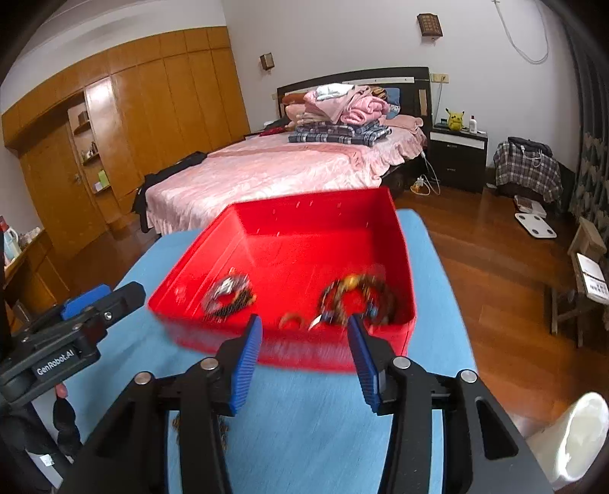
The front-to-back separation from pixel (282, 168) back to pixel (263, 151) is four hundred sixty-three millimetres.
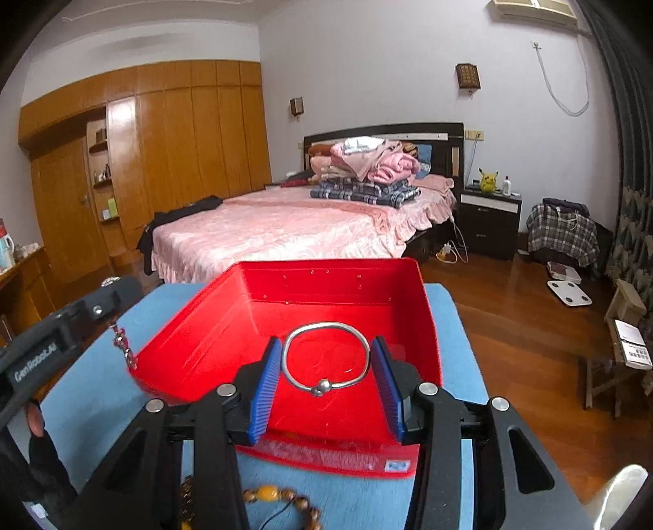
The front-to-back separation from pixel (527, 367) back to pixel (518, 282) is five hundred fifty-five millimetres.
